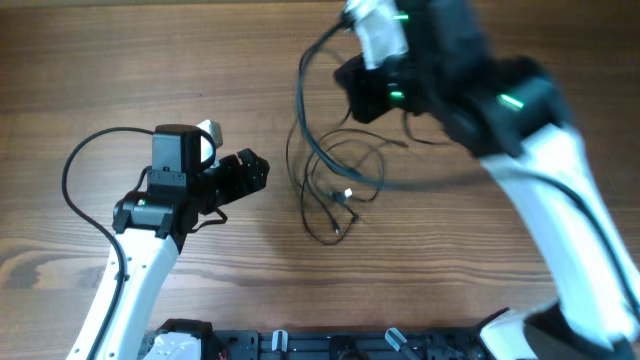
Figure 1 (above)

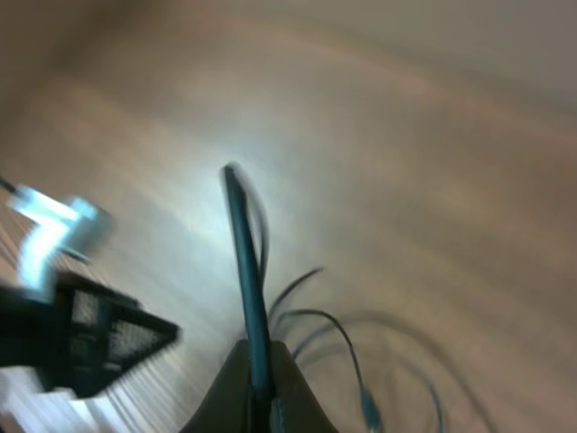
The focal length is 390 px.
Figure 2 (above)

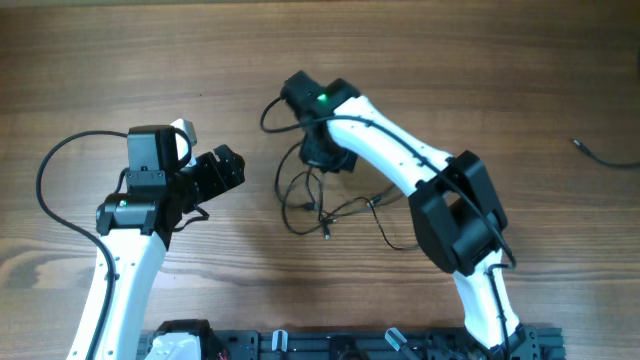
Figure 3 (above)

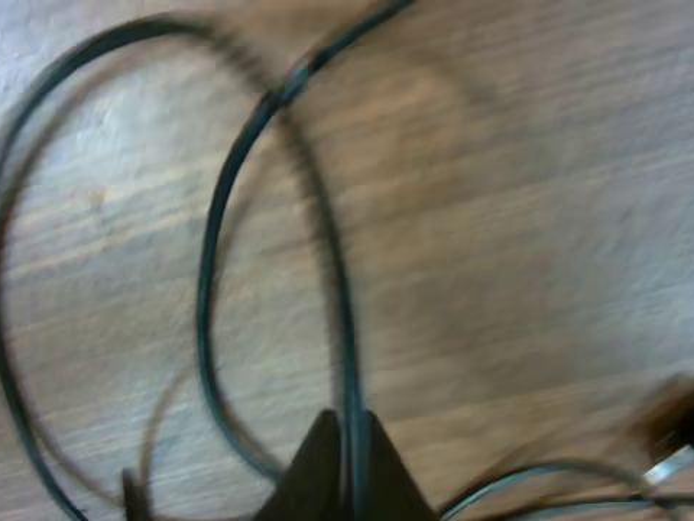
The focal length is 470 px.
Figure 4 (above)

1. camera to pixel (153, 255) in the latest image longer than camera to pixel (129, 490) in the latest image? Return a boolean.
false
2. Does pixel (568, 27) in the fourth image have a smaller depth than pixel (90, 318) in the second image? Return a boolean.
true
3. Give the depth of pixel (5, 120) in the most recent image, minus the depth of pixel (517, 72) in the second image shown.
-393 mm
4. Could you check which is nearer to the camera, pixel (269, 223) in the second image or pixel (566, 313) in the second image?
pixel (566, 313) in the second image
